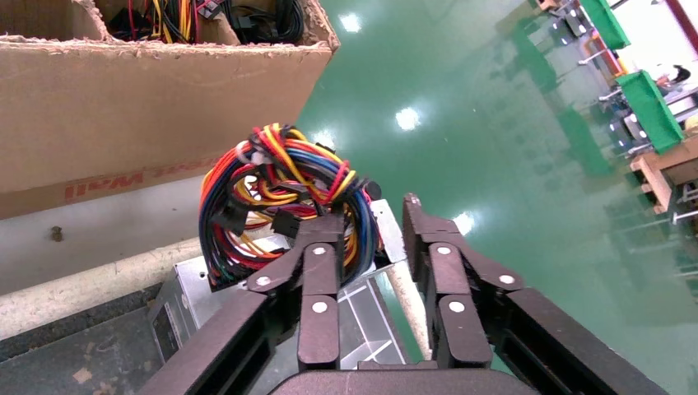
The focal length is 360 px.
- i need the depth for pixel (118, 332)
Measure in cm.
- It's about 31.6 cm away.
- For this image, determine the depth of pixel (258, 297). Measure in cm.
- The camera is 9.1 cm from pixel (258, 297).
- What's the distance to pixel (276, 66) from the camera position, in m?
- 0.317 m, roughly.
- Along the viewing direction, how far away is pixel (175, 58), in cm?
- I'd say 24.9 cm.
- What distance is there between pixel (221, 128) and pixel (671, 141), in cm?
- Somewhere around 503.7 cm.
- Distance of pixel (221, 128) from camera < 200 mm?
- No.
